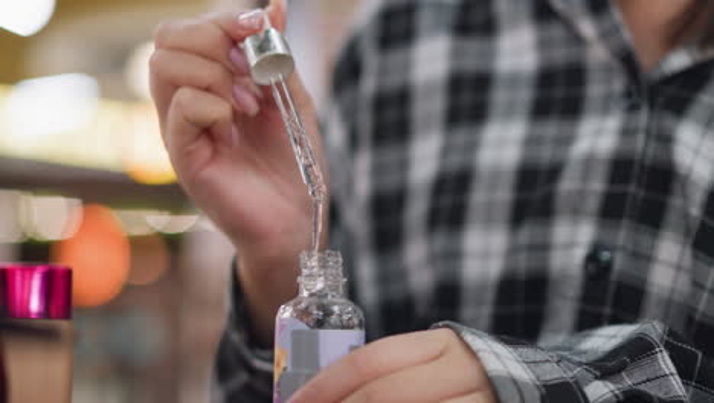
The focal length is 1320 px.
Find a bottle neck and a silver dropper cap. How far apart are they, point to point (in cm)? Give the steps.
Bottle neck: pixel (321, 275), depth ≈ 46.4 cm
Silver dropper cap: pixel (269, 57), depth ≈ 50.3 cm
Gap in the image plane ≈ 8.4 cm
Depth gap = 50.3 − 46.4 = 3.9 cm
Straight-line distance = √(gap in the image plane² + depth gap²) = √(8.4² + 3.9²) = 9.3 cm
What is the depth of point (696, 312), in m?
0.613
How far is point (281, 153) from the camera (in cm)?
58.7
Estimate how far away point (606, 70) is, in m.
0.689
